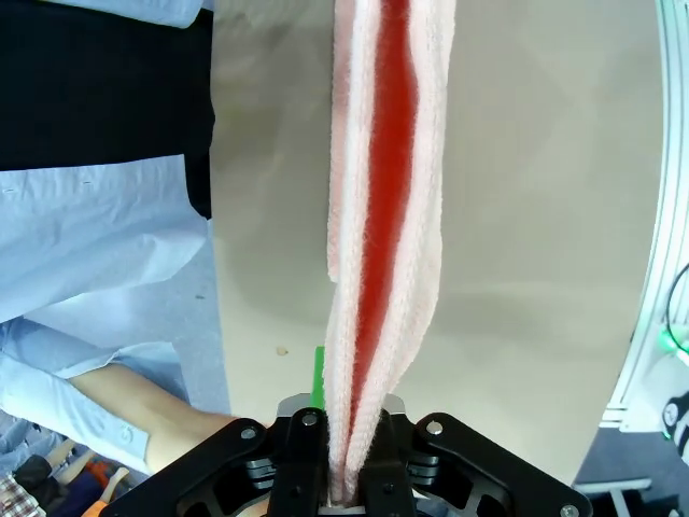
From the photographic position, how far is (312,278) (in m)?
0.514

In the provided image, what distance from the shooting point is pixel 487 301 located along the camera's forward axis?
1.522ft

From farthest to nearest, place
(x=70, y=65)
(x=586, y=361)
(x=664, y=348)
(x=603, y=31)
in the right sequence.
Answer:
(x=664, y=348), (x=586, y=361), (x=603, y=31), (x=70, y=65)

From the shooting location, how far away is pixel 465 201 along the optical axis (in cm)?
43.9

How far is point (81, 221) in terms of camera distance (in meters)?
0.347

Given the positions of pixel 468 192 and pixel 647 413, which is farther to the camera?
pixel 647 413

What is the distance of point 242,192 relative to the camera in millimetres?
505

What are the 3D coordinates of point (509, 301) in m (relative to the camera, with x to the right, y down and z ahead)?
(0.209, 0.045, 0.457)

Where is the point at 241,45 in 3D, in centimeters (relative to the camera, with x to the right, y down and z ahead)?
(-13.4, -29.0, 44.9)

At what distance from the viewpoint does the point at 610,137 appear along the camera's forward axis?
0.370 metres

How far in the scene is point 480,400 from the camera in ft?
1.651

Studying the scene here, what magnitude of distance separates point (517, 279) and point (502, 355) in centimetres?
10.7

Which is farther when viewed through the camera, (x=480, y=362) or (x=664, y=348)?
(x=664, y=348)

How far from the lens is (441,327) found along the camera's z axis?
48.9cm

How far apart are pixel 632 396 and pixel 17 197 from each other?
0.983 meters

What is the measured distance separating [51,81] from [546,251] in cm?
57.7

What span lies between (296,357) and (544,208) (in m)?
0.391

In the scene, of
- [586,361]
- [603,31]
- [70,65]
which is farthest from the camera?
[586,361]

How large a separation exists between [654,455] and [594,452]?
417 mm

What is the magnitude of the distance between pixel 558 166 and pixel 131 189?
497 mm

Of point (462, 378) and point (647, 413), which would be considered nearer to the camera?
point (462, 378)

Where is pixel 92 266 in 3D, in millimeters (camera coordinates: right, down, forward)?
(-265, 2, 353)

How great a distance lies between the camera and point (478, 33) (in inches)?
14.89
